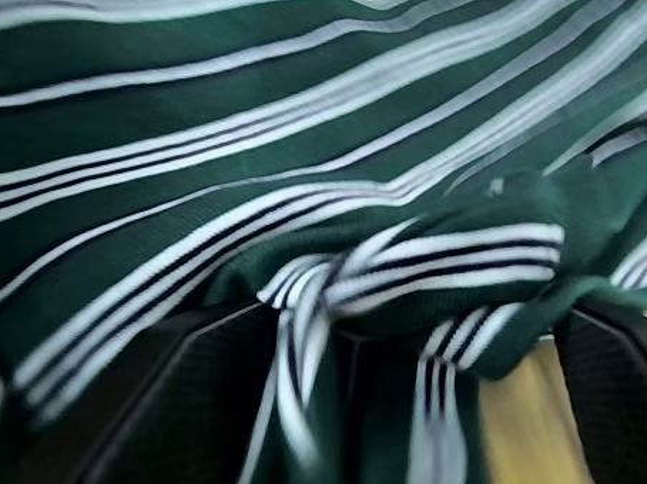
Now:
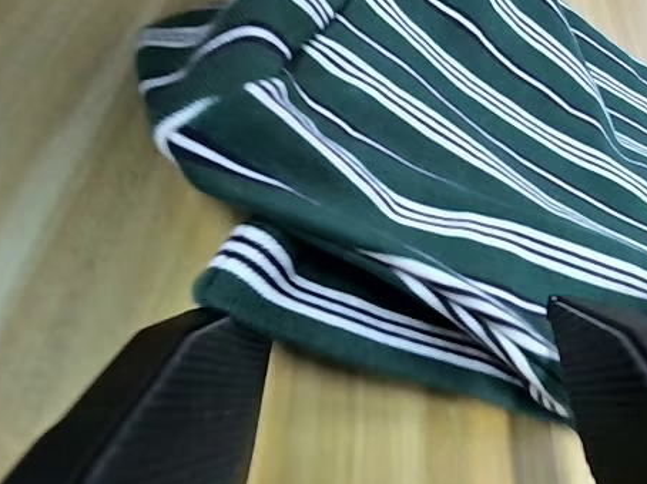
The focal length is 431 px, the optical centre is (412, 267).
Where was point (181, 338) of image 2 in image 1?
on the gripper
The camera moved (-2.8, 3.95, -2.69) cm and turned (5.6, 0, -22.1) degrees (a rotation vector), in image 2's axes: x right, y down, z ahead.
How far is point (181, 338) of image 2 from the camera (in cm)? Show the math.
Same point in image 1: it moves with the camera, so can't triangulate
Depth by eye ~ 6.8 cm
